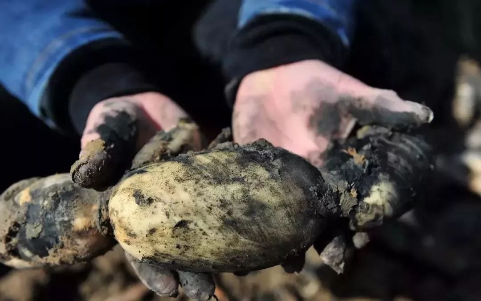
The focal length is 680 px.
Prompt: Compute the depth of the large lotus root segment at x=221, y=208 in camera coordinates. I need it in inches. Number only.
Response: 15.3

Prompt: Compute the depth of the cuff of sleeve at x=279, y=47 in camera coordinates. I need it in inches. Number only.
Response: 21.5

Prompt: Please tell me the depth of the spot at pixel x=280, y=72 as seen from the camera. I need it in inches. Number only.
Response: 21.1

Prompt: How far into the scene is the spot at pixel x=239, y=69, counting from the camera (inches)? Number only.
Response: 22.1

